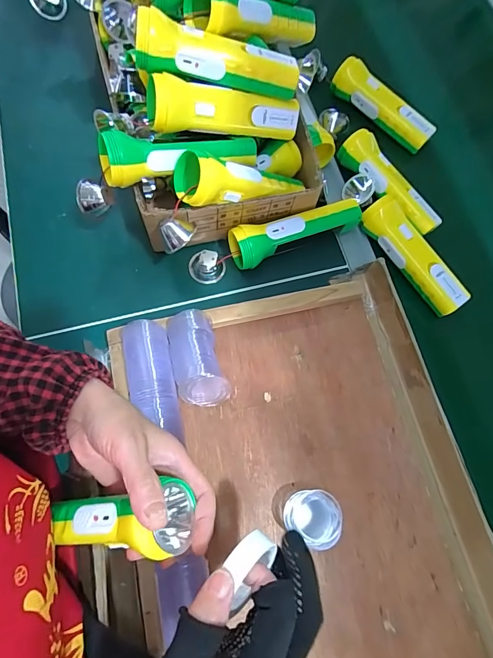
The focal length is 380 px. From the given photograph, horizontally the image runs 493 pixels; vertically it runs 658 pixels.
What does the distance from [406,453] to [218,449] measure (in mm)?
200

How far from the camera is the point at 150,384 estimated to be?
37.0 centimetres

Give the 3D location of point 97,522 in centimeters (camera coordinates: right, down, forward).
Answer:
(-10.8, 14.1, 27.4)

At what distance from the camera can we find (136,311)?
44.4 cm

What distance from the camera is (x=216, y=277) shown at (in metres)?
0.462

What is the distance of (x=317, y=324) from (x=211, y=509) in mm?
243

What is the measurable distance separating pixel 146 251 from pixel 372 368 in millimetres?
304

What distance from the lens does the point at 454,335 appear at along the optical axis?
637 millimetres

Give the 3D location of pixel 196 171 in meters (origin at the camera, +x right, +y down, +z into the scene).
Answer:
(-0.050, -0.156, 0.370)

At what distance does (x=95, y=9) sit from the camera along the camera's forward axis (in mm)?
484

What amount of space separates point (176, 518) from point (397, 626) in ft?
0.862

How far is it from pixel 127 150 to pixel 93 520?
0.321 meters

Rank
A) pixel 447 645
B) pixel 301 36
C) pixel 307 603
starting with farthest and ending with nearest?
pixel 301 36
pixel 447 645
pixel 307 603

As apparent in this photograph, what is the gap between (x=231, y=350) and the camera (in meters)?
0.430

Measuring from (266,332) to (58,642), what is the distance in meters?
0.317

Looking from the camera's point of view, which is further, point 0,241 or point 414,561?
point 0,241

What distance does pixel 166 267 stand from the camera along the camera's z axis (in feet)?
1.524

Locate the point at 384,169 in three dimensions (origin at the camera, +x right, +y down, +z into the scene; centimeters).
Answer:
(18.1, -20.8, 49.1)

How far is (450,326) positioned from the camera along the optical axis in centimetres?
63.8

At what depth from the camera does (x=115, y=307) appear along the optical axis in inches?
17.60

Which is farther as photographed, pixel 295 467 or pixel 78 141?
pixel 78 141

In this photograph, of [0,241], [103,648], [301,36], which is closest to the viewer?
[103,648]

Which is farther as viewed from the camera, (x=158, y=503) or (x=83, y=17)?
(x=83, y=17)
